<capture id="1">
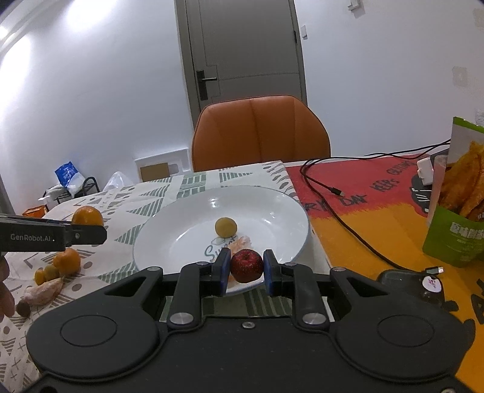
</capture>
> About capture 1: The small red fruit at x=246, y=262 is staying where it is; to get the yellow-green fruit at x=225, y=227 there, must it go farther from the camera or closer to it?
Closer.
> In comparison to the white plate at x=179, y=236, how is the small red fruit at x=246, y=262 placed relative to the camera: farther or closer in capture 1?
Closer.
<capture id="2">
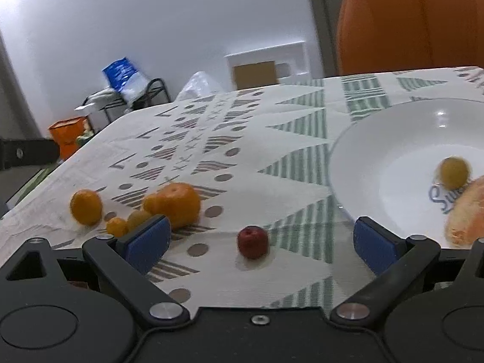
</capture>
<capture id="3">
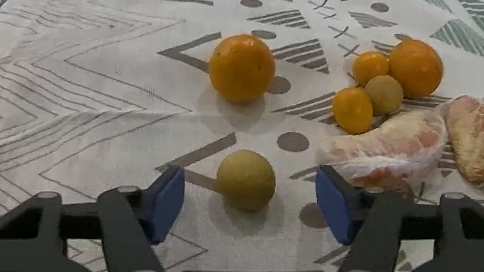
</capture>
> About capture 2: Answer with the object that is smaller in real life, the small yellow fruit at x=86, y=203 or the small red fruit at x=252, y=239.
The small red fruit.
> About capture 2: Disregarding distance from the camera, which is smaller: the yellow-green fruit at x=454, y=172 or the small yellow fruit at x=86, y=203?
The yellow-green fruit.
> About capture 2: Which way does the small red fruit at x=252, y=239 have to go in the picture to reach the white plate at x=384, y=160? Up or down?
Up.
